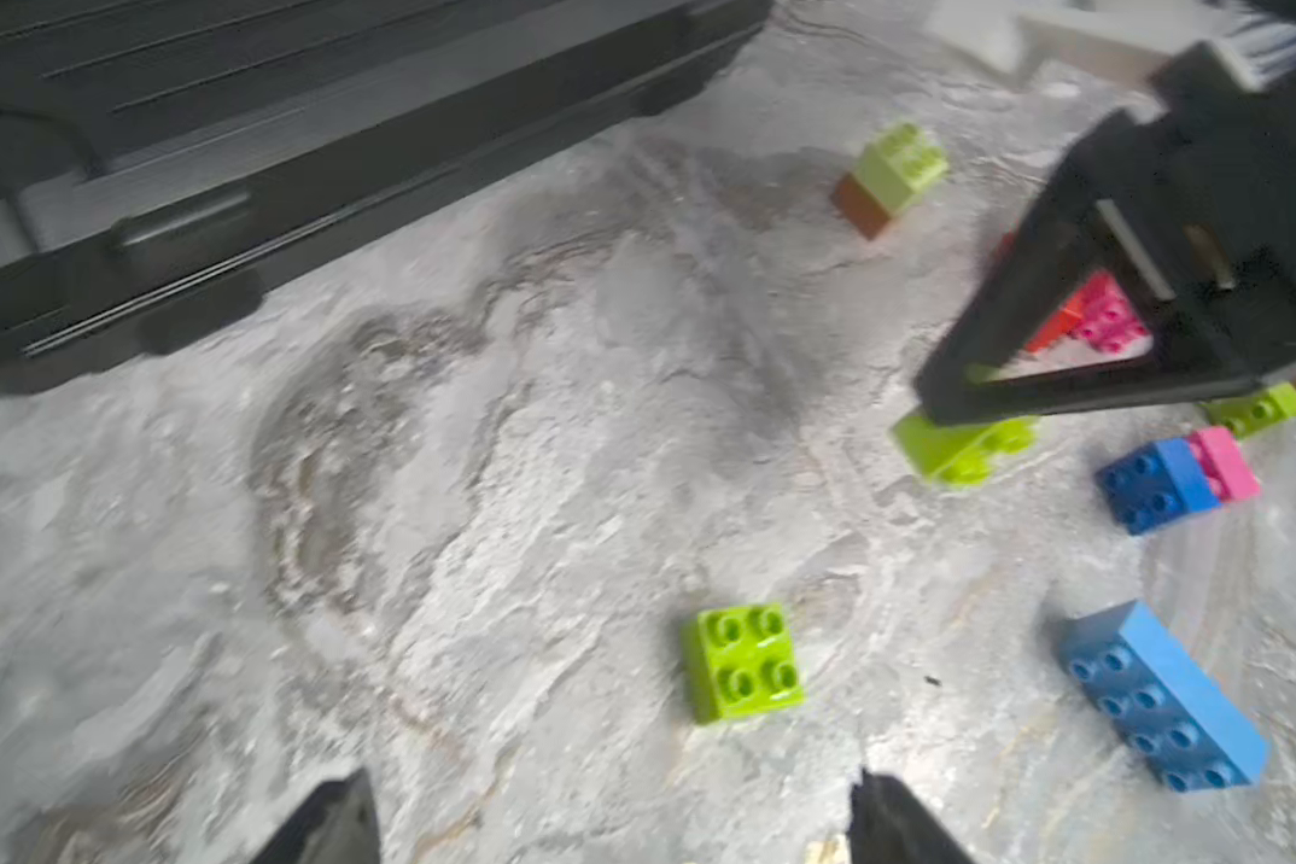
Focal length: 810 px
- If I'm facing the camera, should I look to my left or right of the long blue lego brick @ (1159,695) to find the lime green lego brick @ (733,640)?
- Right.
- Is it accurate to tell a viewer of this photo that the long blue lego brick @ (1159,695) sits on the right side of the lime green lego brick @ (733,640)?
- Yes.
